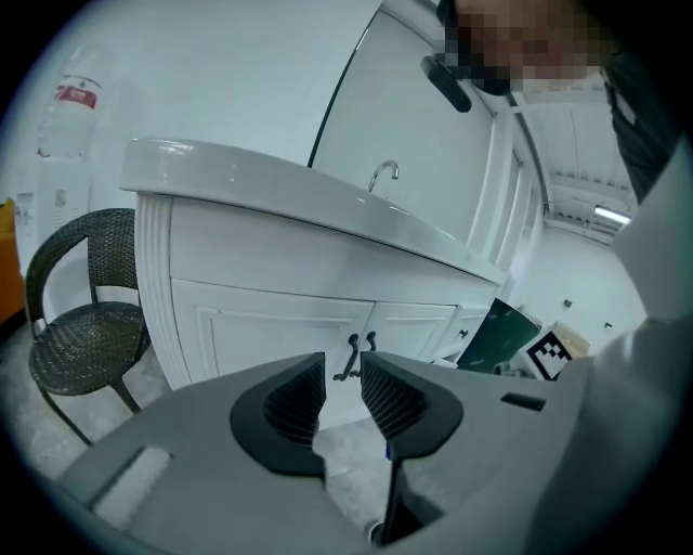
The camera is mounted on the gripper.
Along the camera's viewing axis, the point at (378, 376) is 90mm out.
The point at (255, 209) lies at roughly 149mm from the camera.
Between the point at (300, 335) and the point at (493, 288), the distance is 687mm.
Seen from the camera, the point at (397, 221) lies at a depth of 197mm.
The depth of the point at (476, 319) exceeds that of the point at (300, 335) by 262mm.
Straight-line distance, the point at (397, 221) to the point at (476, 319): 575mm.
The point at (409, 153) and the point at (493, 288) differ in depth, and the closer of them is the point at (493, 288).
The direct distance between the point at (378, 376) and the point at (409, 153) works out to 1202mm.
